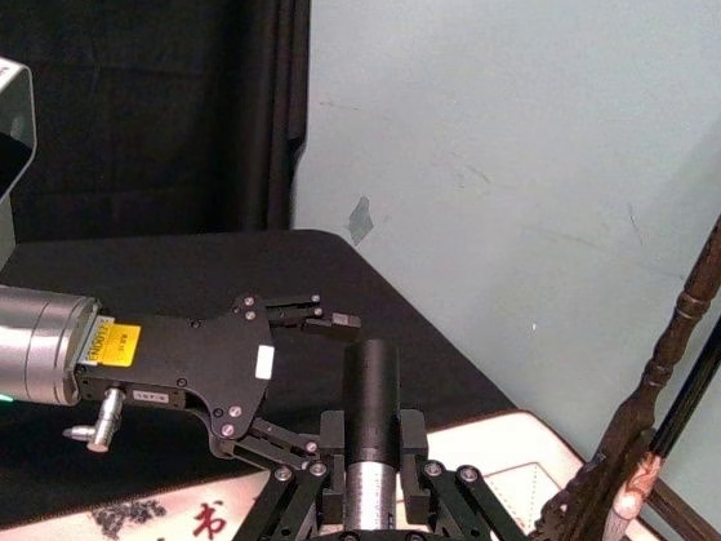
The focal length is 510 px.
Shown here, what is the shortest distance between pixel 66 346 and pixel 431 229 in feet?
1.389

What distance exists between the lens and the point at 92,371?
25.2 centimetres

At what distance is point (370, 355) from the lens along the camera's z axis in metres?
0.172

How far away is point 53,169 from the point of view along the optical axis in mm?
724

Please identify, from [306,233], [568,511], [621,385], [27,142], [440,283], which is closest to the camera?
[27,142]

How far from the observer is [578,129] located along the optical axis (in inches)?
16.25

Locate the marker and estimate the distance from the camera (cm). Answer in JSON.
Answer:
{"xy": [373, 403], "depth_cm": 16.4}

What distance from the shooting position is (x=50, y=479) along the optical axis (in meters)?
0.340

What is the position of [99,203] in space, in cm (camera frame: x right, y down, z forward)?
(-40.9, -10.6, 78.3)

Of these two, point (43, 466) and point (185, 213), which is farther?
point (185, 213)

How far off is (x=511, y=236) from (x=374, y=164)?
0.265 meters

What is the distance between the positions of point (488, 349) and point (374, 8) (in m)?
0.462

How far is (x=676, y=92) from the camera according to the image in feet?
1.132

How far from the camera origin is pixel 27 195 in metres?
0.717

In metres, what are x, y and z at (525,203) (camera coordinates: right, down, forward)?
(0.150, -0.061, 0.466)

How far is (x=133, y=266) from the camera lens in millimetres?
618

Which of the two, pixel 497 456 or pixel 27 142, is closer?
pixel 27 142

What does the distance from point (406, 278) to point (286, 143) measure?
385 millimetres
